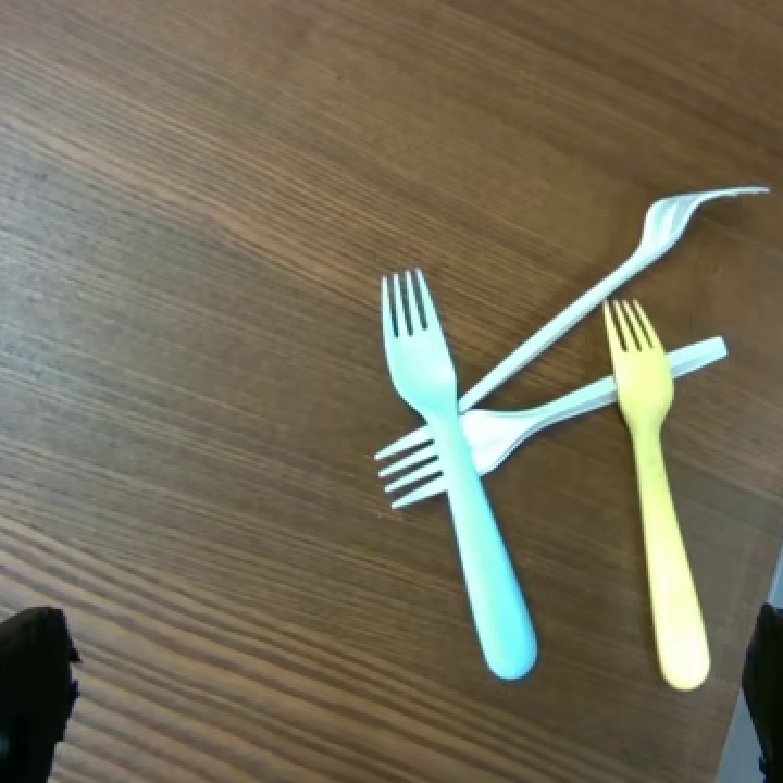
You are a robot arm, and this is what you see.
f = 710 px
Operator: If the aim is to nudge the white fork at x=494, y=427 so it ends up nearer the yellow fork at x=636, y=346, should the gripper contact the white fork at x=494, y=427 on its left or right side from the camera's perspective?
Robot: left
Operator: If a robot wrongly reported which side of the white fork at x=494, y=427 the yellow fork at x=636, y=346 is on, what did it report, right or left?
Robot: left
